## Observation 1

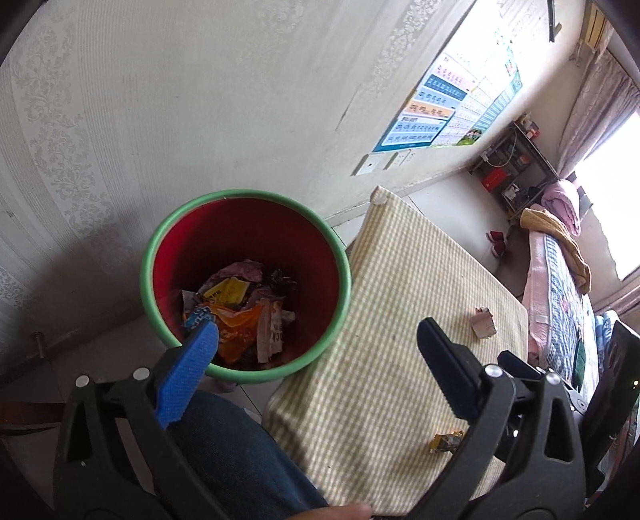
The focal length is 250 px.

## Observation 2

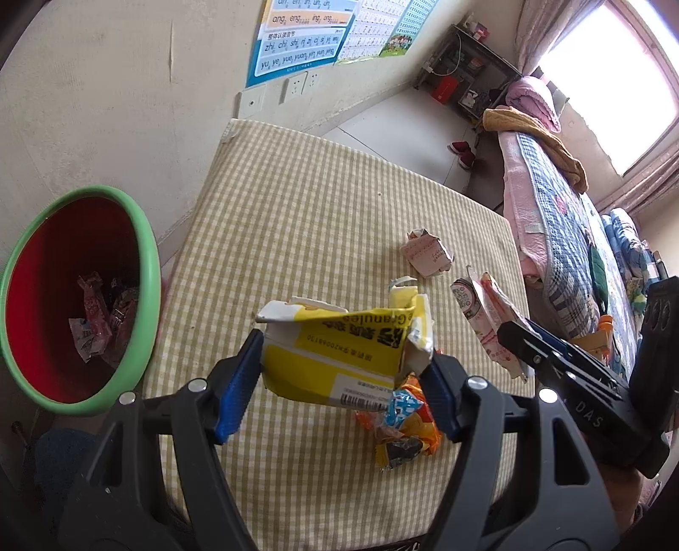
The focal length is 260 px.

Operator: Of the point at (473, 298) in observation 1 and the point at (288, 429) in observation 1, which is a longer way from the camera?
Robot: The point at (473, 298) in observation 1.
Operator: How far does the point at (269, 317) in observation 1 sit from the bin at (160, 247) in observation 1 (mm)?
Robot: Approximately 202 mm.
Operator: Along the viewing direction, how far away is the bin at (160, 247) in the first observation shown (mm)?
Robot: Approximately 243 mm.
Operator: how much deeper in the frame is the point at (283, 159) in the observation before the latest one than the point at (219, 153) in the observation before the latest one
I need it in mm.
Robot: Approximately 116 mm.
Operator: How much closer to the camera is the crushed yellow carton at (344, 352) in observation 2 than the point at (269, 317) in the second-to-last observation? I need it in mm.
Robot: 279 mm.
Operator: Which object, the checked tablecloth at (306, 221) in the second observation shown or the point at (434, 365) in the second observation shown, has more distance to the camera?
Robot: The checked tablecloth at (306, 221) in the second observation shown.
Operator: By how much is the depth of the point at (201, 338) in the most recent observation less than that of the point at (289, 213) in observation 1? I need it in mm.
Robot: 129 mm.
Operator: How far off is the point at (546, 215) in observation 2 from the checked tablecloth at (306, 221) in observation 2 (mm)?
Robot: Approximately 626 mm.
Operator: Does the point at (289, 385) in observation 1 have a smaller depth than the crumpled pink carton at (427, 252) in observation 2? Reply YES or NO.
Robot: YES.
